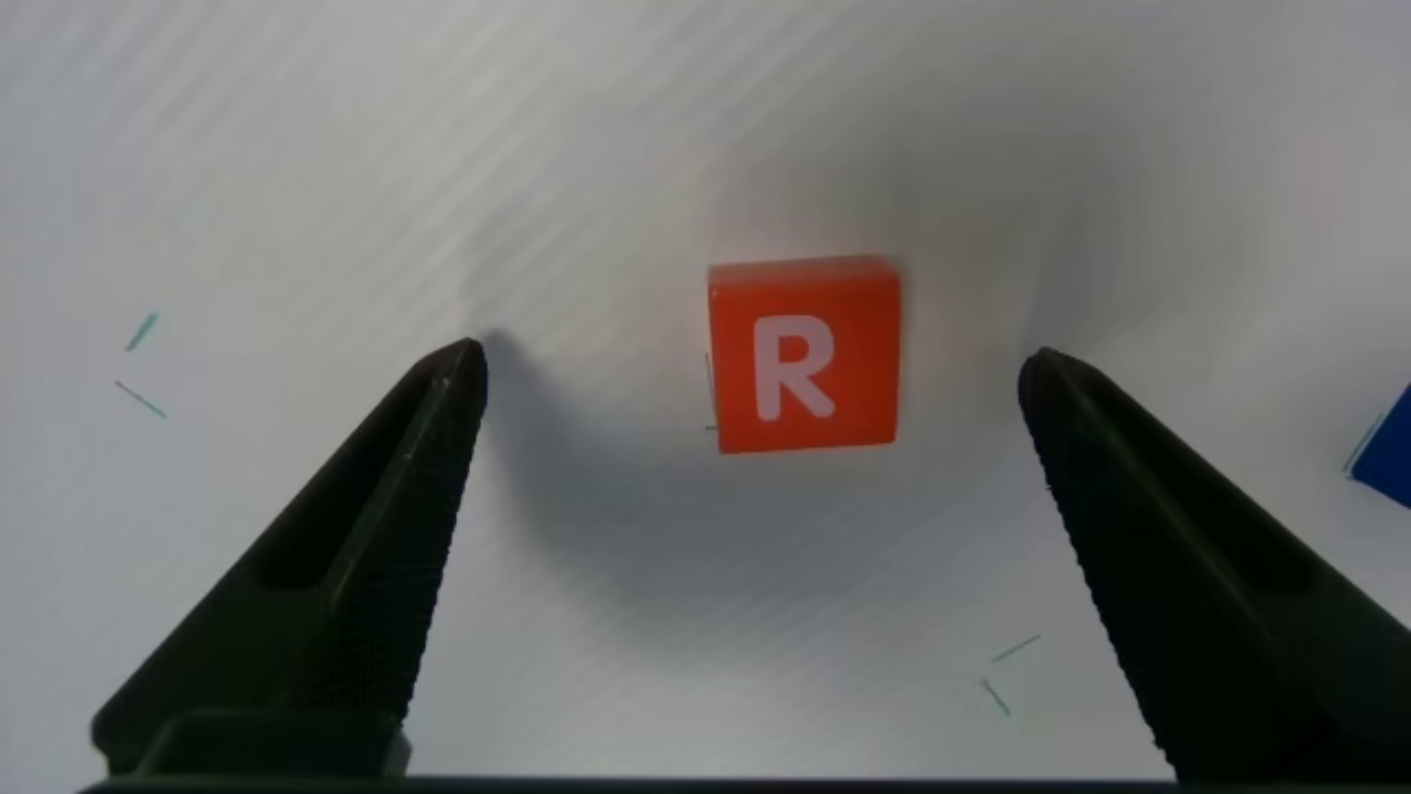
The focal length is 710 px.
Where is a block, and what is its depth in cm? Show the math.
Position in the image: (805, 312)
Edge pixels: (714, 360), (901, 348)
Apparent size = √((901 − 714)² + (360 − 348)²) = 187 px
True size ≈ 2.9 cm
Depth = focal length × true size / apparent size = 710 × 2.9 / 187 = 11.0 cm
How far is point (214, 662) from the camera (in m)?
0.066
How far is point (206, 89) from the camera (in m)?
0.113
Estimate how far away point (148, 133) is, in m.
0.116
